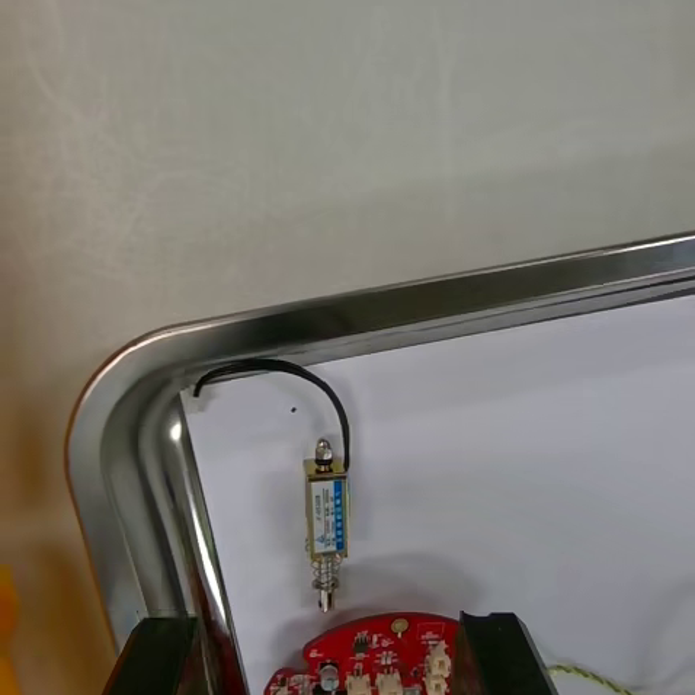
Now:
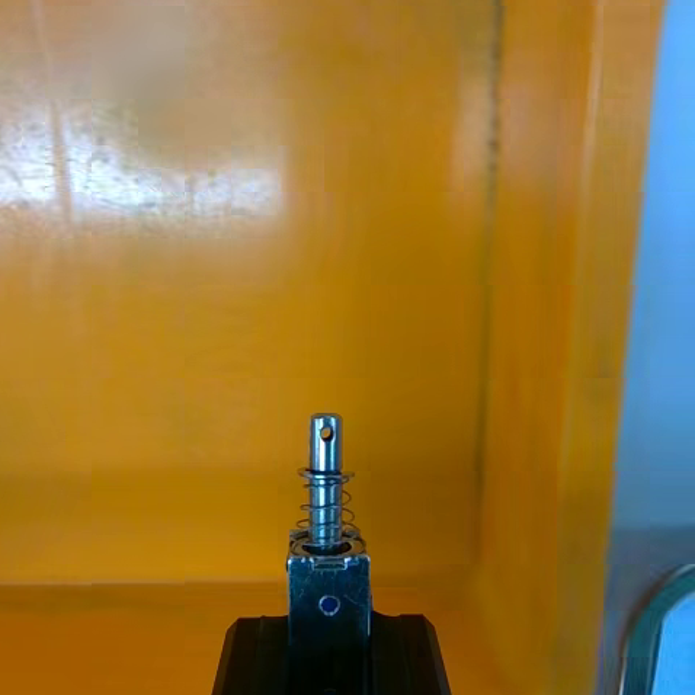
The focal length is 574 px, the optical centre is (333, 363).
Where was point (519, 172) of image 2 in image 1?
out of view
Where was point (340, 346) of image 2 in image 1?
out of view
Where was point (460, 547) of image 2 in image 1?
out of view
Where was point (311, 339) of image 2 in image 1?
out of view
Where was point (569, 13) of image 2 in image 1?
out of view
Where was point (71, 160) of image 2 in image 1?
out of view
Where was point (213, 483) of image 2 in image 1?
out of view
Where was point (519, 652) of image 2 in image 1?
out of view
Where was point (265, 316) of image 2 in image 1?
out of view
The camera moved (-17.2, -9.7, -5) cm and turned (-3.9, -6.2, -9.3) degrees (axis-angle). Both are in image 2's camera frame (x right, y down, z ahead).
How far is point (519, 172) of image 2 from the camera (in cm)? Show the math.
In image 1: out of view, so can't triangulate
Estimated depth: about 18.6 cm
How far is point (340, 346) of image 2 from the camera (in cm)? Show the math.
In image 1: out of view, so can't triangulate
Estimated depth: about 21.8 cm
